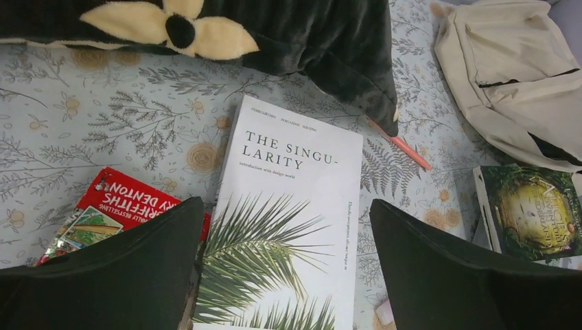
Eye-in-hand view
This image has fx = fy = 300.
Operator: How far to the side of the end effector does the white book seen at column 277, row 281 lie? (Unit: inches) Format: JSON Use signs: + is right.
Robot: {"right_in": -0.5}
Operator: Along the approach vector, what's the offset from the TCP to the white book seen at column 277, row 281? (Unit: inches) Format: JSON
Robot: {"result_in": 1.1}
